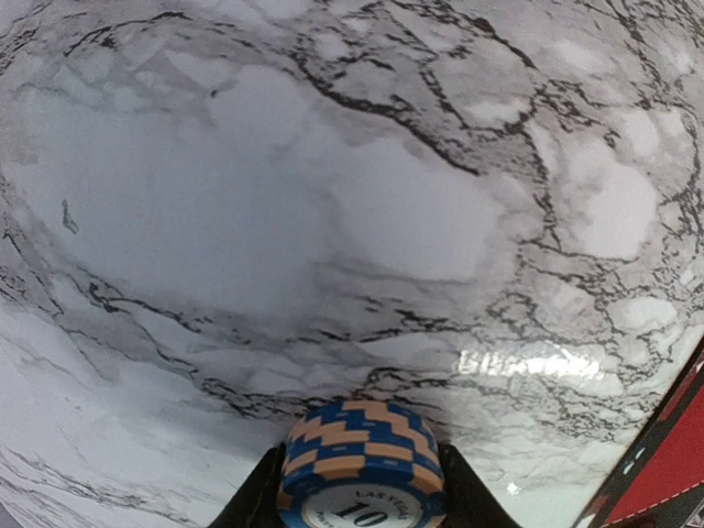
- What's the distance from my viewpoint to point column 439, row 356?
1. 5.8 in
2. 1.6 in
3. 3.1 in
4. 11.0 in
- 3.
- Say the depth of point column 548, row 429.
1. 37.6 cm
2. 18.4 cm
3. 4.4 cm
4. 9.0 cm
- 4.
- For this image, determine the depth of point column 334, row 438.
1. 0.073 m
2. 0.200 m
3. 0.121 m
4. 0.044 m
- 1.
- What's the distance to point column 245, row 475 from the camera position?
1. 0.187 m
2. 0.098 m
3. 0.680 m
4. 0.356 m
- 2.
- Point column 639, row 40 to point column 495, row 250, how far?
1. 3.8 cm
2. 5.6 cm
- 2.
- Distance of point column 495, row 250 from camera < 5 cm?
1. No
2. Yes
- 1.
